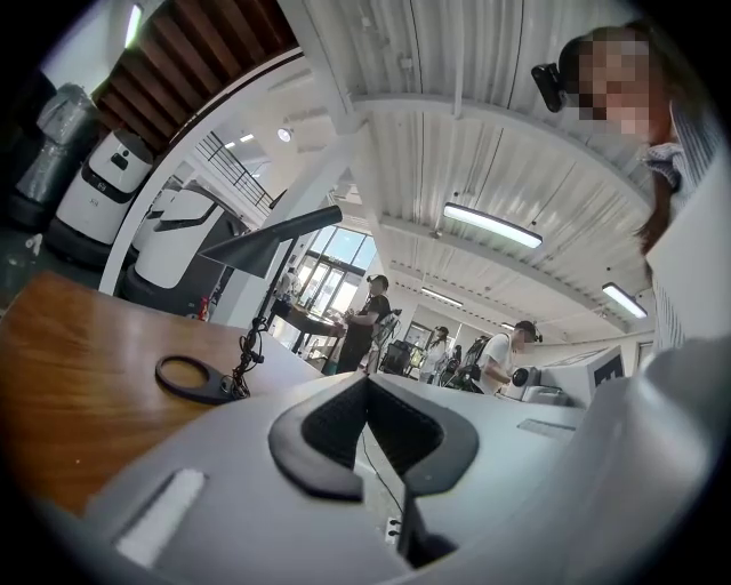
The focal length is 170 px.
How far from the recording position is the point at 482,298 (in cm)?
398.5

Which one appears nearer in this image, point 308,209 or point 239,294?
point 239,294

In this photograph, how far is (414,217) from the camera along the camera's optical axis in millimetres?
2709

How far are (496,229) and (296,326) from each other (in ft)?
7.77

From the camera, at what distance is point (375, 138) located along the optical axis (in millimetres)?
1634

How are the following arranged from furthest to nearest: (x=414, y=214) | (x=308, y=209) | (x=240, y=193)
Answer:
(x=240, y=193) → (x=414, y=214) → (x=308, y=209)

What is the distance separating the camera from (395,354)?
11.725 ft

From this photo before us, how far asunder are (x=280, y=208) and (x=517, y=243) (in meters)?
3.02

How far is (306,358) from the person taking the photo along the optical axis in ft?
6.93

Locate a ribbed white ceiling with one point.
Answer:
(515, 159)

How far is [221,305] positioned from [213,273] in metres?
0.34

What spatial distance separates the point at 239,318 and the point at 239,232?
754 mm

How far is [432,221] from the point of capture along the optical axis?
257.5 cm

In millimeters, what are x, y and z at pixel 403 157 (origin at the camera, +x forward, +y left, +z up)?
(1728, -455, 1581)

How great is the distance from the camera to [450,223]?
94.47 inches

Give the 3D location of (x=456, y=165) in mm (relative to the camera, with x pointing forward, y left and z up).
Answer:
(1509, -989, 1363)

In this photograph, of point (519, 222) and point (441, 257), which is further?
point (441, 257)

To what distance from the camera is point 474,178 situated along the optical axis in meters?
1.54
